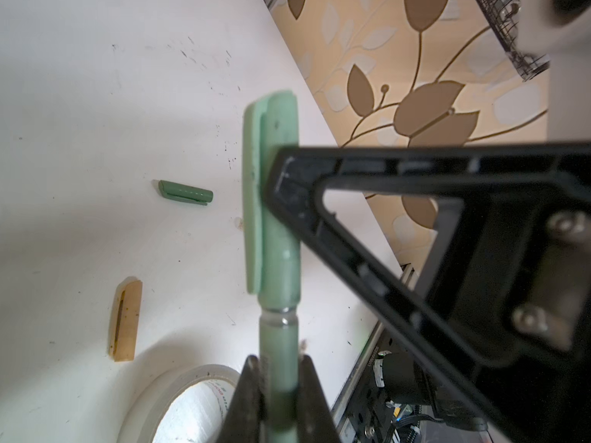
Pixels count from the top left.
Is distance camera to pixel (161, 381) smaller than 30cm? yep
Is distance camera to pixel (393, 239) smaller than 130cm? yep
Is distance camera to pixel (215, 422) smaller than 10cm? nope
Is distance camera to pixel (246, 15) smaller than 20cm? nope
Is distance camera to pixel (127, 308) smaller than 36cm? yep
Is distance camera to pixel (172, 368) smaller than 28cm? yep
